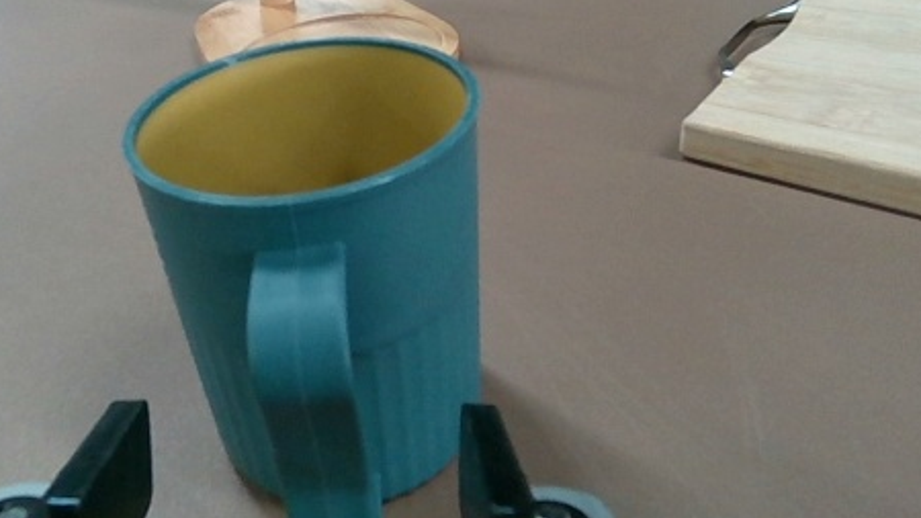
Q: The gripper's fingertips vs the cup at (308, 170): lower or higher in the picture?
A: Lower
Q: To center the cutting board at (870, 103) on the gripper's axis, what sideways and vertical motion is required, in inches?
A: Right by 8.6 inches, up by 2.9 inches
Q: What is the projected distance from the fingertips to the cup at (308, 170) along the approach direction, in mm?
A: ~72 millimetres
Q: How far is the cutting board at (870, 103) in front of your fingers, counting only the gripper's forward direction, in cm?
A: ~15.8 centimetres
